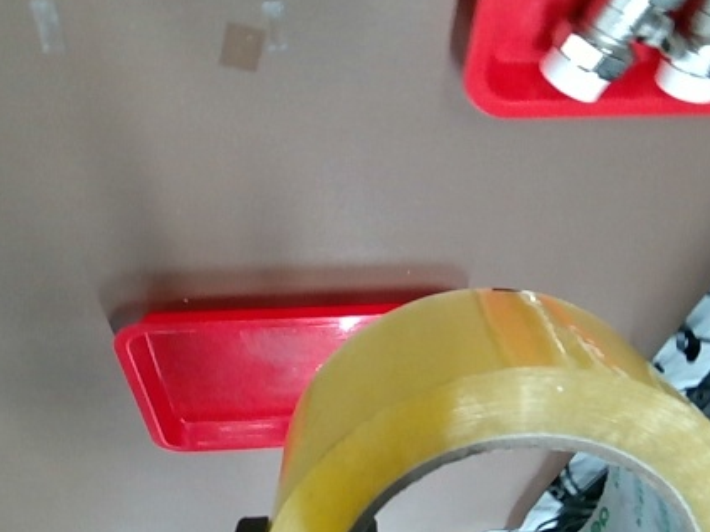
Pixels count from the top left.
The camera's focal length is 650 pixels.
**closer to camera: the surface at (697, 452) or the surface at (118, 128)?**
The nearer to the camera, of the surface at (697, 452) and the surface at (118, 128), is the surface at (697, 452).

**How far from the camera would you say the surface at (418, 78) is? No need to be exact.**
The estimated depth of the surface at (418, 78) from the camera is 18 inches.

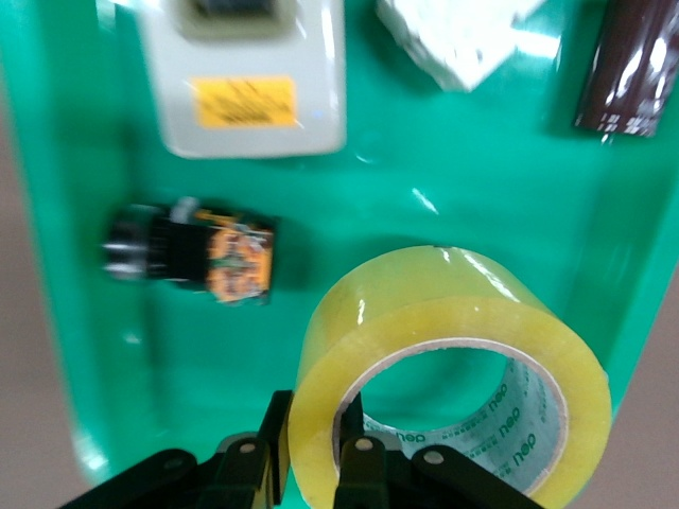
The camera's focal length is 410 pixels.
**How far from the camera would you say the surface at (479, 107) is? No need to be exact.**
The estimated depth of the surface at (479, 107) from the camera is 7 inches.

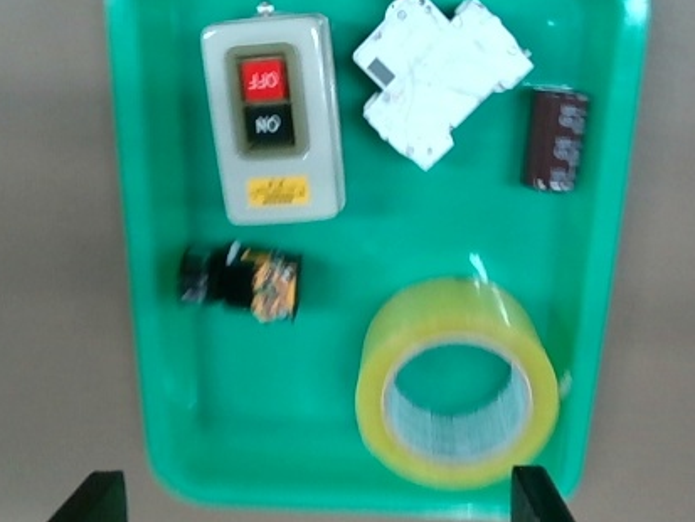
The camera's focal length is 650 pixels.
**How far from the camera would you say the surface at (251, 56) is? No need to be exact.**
The estimated depth of the surface at (251, 56) from the camera is 12 inches.

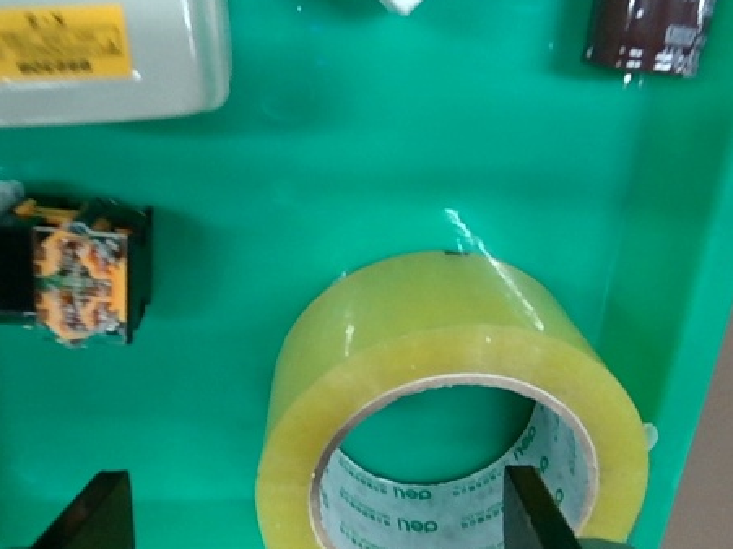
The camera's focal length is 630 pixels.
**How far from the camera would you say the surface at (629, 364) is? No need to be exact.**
The estimated depth of the surface at (629, 364) from the camera is 8 inches.

